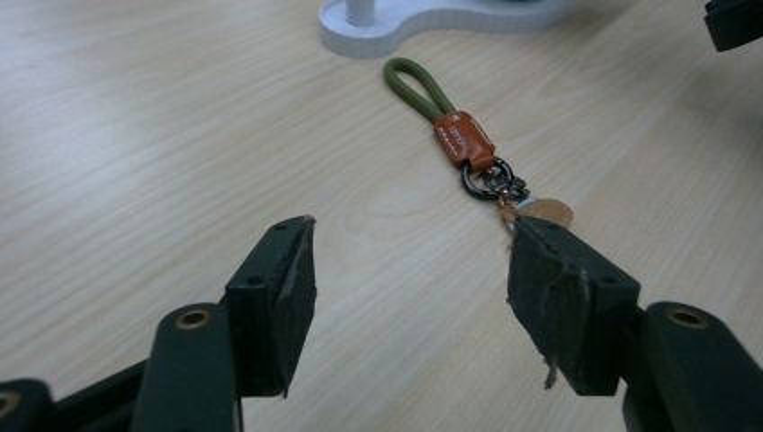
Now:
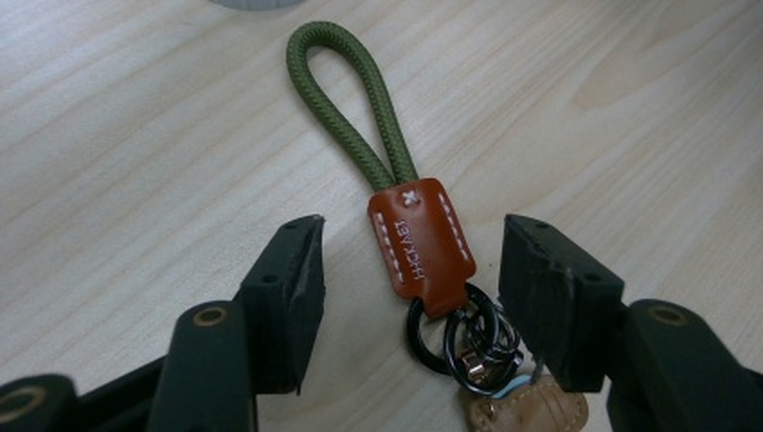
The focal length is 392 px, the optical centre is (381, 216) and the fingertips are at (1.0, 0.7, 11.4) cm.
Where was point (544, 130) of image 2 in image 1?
[525, 105]
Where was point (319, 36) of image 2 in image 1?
[401, 65]
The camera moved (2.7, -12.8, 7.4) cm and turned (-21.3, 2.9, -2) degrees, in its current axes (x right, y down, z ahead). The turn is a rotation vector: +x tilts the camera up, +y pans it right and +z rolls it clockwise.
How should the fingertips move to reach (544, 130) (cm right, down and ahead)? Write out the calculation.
Match in image 1: (525, 105)
Lens distortion: small
Corrected for the turn = (525, 105) rotated by (21.3, -2.9, 2) degrees = (536, -70)
Shift in y = -70 - 130 = -200 px
Pixels from centre = -70 - 216 = -286 px
Depth = (focal length * move down - pixels from centre * move ahead) / shift = (392 * (-12.8) - (-286) * 7.4) / (-200) = (-5017.6 - (-2116.4)) / (-200) = -2901.2 / (-200) = 14.5 cm
Right of the camera = (x - centre x) * depth / focal length = (544 - 381) * 14.5 / 392 = 6.0 cm
Down from the camera = (y - centre y) * depth / focal length = (130 - 216) * 14.5 / 392 = -3.2 cm
Offset = (right, down, depth) - fingertips = (6.0, -3.2, 14.5) - (1.0, 0.7, 11.4) = (5.0, -3.9, 3.1) cm
Would the fingertips close on that exact spot? no
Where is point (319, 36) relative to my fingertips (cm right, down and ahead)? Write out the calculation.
Match in image 1: (401, 65)
Lens distortion: small
Corrected for the turn = (401, 65) rotated by (21.3, -2.9, 2) degrees = (393, -140)
Shift in y = -140 - 36 = -176 px
Pixels from centre = -140 - 216 = -356 px
Depth = (focal length * move down - pixels from centre * move ahead) / shift = (392 * (-12.8) - (-356) * 7.4) / (-176) = (-5017.6 - (-2634.4)) / (-176) = -2383.2 / (-176) = 13.5 cm
Right of the camera = (x - centre x) * depth / focal length = (319 - 381) * 13.5 / 392 = -2.1 cm
Down from the camera = (y - centre y) * depth / focal length = (36 - 216) * 13.5 / 392 = -6.2 cm
Offset = (right, down, depth) - fingertips = (-2.1, -6.2, 13.5) - (1.0, 0.7, 11.4) = (-3.1, -6.9, 2.1) cm
Would the fingertips close on that exact spot? no
